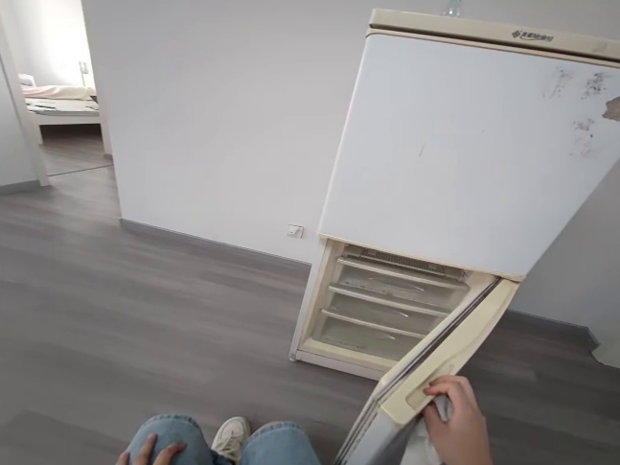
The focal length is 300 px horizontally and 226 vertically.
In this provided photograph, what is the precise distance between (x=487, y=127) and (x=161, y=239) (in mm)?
1973

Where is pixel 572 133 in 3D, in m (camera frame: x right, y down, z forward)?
(0.454, -0.224, 0.437)

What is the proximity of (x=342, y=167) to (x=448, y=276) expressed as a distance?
55.7 centimetres

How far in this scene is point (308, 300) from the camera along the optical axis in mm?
1015

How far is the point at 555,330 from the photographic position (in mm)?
1468

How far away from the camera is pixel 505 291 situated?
640 mm

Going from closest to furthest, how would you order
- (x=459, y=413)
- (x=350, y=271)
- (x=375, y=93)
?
1. (x=459, y=413)
2. (x=375, y=93)
3. (x=350, y=271)

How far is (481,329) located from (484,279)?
1.138 ft

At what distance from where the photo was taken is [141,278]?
1.77 m

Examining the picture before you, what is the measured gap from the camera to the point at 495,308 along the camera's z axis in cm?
58.2

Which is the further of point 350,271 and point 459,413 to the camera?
point 350,271

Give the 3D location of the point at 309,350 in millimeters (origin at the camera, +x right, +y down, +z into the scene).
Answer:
(8, 575, 1197)

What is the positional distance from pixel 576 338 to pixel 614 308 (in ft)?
0.93

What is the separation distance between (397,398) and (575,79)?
2.213 ft

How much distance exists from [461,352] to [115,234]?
2161 millimetres

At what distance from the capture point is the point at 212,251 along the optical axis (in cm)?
187.6

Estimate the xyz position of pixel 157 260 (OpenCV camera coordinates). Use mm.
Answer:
(-865, 196, 1891)

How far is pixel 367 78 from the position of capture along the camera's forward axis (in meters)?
0.48

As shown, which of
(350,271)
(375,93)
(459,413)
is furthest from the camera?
(350,271)

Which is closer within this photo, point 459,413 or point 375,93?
point 459,413

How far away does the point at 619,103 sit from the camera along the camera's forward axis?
0.39 meters

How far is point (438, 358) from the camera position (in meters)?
0.47
